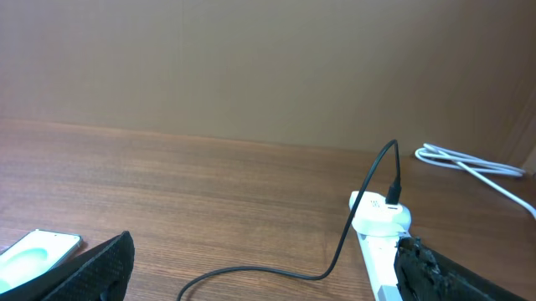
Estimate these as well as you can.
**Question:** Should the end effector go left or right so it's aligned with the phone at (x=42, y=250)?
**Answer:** Left, judging by the image.

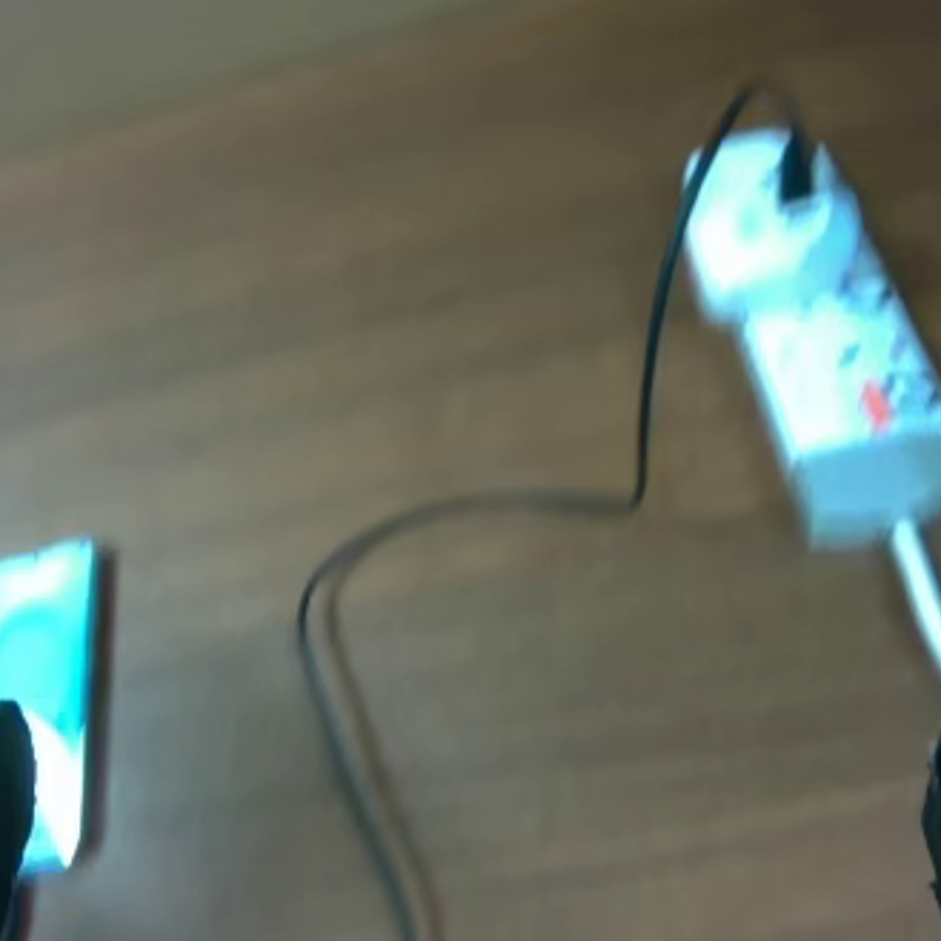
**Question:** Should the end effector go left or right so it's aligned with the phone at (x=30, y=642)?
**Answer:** Left, judging by the image.

